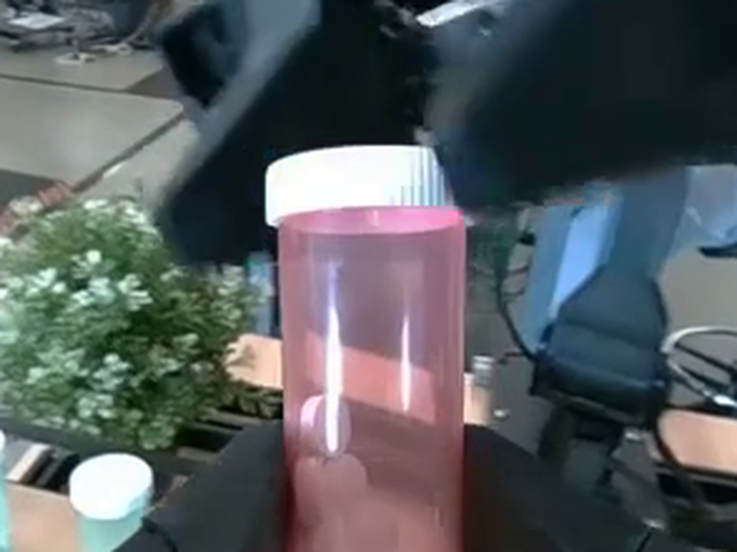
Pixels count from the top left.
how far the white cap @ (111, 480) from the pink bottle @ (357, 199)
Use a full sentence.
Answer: The real-world distance between the white cap @ (111, 480) and the pink bottle @ (357, 199) is approximately 0.220 meters.
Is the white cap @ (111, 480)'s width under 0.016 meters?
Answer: nope
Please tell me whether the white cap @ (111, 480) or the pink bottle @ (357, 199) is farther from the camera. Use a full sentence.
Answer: Seen from the camera, of the white cap @ (111, 480) and the pink bottle @ (357, 199) the further one is the white cap.
